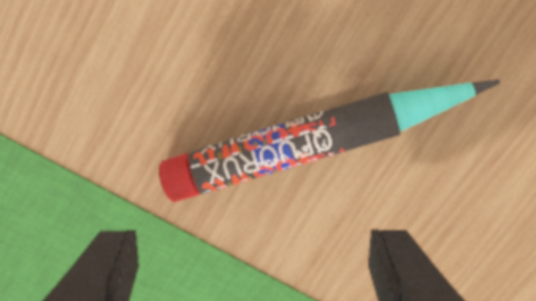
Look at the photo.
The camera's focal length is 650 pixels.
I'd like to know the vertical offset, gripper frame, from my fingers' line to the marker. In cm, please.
up 2.2
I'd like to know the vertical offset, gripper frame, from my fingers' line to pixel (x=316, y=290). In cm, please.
down 3.6
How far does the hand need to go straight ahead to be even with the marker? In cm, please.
1.8
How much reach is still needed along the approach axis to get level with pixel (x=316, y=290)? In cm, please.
3.1
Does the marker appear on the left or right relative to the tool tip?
right
